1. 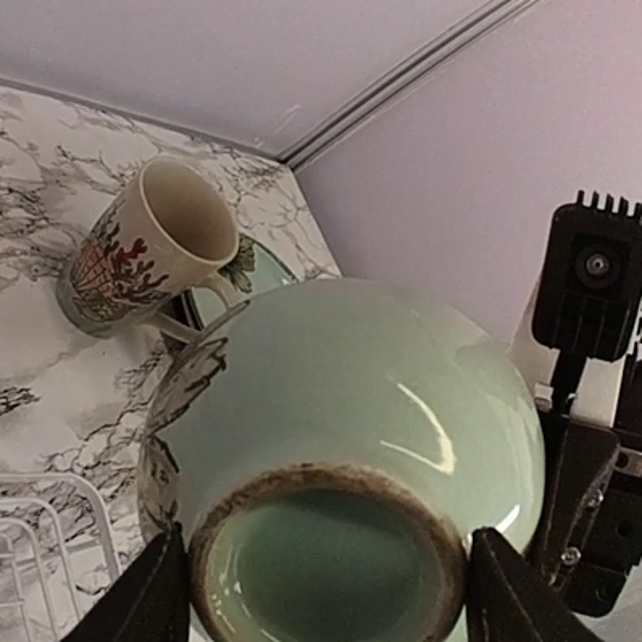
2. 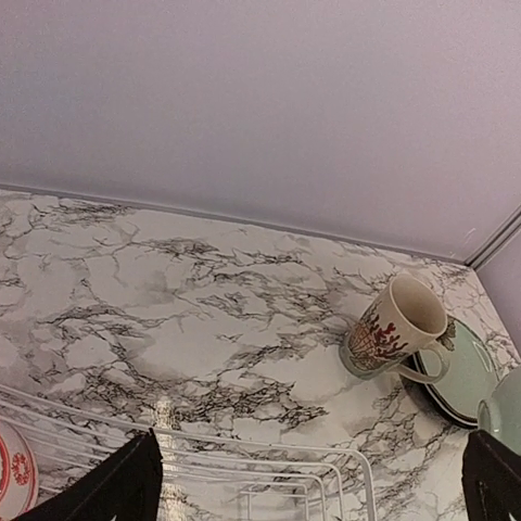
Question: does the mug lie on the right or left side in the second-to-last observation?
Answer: left

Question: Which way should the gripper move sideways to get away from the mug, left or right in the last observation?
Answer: left

